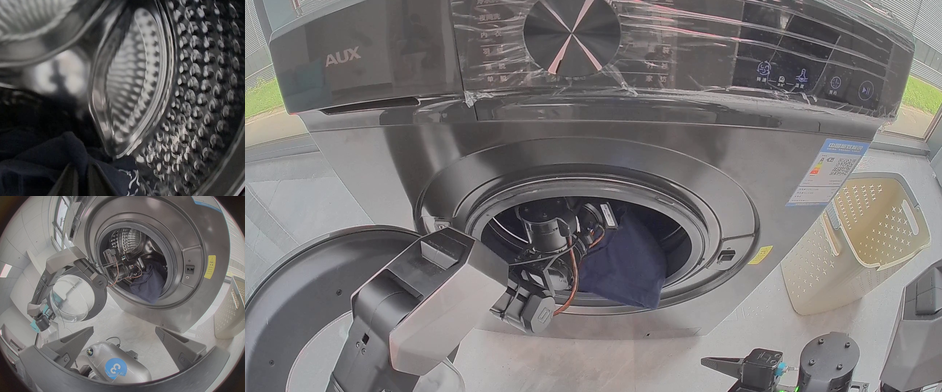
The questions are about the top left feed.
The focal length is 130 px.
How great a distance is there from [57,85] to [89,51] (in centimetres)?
6.9

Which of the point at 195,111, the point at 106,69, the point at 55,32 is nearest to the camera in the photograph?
the point at 55,32

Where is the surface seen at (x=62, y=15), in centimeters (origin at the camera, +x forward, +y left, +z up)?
(13.5, 7.2, 11.2)

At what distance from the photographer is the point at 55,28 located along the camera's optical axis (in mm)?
136

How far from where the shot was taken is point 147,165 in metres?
0.29

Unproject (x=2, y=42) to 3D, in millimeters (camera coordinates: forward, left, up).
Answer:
(108, 155, 79)

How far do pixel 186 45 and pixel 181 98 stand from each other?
113 millimetres

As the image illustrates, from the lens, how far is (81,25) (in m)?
0.15

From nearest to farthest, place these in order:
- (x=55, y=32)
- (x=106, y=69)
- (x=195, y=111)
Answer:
1. (x=55, y=32)
2. (x=106, y=69)
3. (x=195, y=111)

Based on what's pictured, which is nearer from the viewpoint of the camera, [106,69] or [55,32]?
[55,32]

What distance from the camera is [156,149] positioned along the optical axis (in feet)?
0.96

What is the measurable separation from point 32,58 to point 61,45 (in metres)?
0.04

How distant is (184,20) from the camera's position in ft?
0.76

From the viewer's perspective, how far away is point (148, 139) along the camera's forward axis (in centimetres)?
31.2

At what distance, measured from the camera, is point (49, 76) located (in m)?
0.15

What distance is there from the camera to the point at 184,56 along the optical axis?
10.75 inches

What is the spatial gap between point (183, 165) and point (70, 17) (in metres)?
0.33

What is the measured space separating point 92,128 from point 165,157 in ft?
0.59

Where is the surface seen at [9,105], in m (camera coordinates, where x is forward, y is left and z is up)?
(0.139, 0.170, -0.012)

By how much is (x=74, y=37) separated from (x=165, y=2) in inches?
8.58

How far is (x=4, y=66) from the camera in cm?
11.7

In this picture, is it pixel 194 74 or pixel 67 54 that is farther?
pixel 194 74
